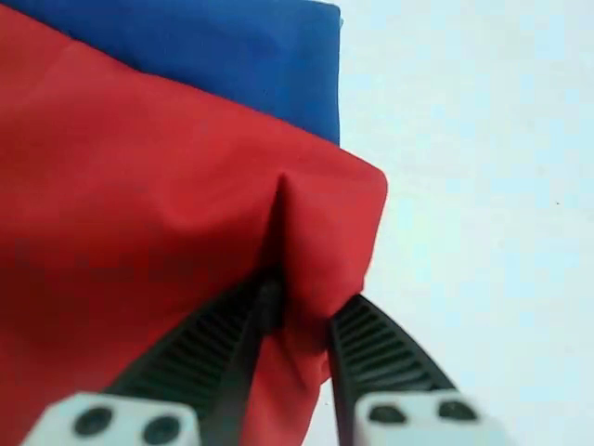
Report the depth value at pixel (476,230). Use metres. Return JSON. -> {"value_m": 0.235}
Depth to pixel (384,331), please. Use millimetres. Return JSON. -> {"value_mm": 102}
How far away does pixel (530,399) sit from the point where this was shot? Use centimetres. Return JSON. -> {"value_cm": 27.4}
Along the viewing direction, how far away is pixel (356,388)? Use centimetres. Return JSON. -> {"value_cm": 8.4}
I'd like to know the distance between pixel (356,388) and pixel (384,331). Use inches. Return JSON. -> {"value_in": 0.8}
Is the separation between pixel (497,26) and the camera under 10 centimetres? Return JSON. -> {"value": false}
